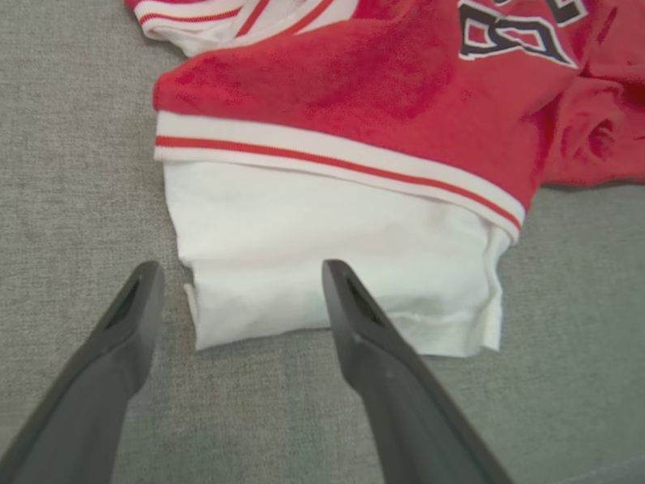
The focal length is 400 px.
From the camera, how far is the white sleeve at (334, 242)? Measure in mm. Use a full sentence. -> In this image, the depth of the white sleeve at (334, 242) is roughly 153 millimeters.
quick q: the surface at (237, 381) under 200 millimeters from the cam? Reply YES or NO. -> YES.
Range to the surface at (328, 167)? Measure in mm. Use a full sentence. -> The camera sees the surface at (328, 167) at a depth of 157 millimeters.
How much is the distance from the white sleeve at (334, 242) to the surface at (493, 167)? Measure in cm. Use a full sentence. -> The surface at (493, 167) lies at a distance from the white sleeve at (334, 242) of about 7.7 centimeters.
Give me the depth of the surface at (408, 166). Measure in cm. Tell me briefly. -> The surface at (408, 166) is at a depth of 16.6 centimeters.
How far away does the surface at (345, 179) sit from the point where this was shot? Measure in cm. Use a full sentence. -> From the viewpoint of this photo, the surface at (345, 179) is 16.0 centimeters away.
